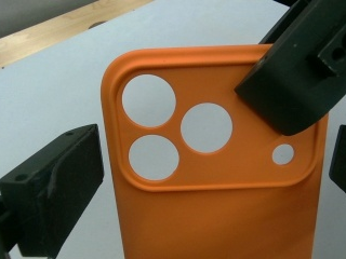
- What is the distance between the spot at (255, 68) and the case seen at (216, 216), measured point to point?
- 43 mm
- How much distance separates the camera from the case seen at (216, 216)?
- 68 mm
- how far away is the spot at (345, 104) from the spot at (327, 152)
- 78 mm
